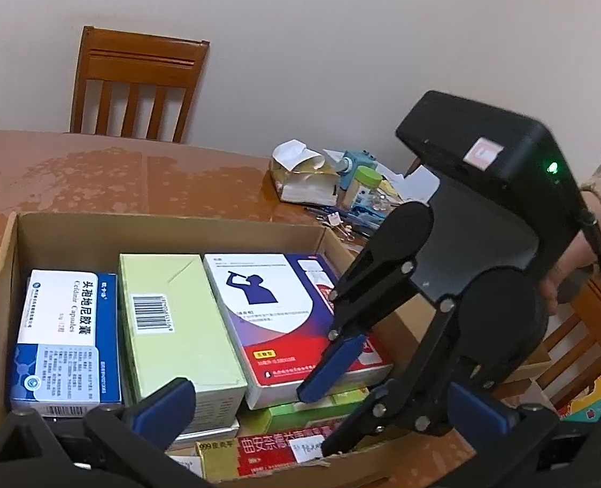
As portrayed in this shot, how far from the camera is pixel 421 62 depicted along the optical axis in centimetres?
129.5

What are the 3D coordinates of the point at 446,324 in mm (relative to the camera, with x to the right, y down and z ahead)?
(69, 37, 176)

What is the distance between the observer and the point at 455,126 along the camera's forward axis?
14.5 cm

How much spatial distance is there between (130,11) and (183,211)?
0.824 metres

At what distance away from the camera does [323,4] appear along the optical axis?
1088 mm

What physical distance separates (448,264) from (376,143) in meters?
1.348

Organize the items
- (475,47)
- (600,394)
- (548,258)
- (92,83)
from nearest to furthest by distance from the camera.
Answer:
(548,258) < (600,394) < (92,83) < (475,47)

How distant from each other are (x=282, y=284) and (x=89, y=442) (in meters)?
0.247

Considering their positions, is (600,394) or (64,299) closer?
(64,299)

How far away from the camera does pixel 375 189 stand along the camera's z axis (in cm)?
67.4

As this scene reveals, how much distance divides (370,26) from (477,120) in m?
1.249

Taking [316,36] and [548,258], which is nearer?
[548,258]

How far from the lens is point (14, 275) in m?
0.221

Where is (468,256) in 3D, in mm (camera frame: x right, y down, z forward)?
(84, 5, 187)

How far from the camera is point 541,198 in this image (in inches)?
5.16

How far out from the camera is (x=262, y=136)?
4.292 feet

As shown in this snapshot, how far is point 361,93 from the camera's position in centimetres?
132.2

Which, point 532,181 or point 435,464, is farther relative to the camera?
point 435,464

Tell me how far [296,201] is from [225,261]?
1.064 ft

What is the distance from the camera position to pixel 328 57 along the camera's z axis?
1208 mm

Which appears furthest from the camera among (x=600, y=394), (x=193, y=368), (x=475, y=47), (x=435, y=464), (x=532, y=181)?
(x=475, y=47)

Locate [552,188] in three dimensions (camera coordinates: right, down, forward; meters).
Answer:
(0.096, -0.024, 0.130)

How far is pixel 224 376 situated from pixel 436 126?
0.585 ft
